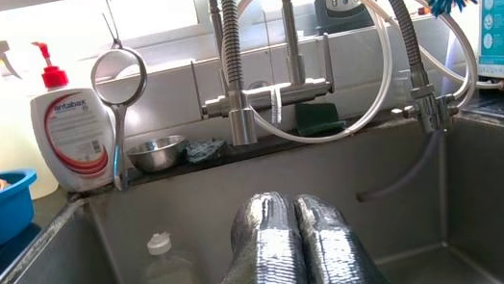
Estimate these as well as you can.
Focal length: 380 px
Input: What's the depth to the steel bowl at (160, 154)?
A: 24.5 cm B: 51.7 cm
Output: B: 51.7 cm
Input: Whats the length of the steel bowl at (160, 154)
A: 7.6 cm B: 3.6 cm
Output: A: 7.6 cm
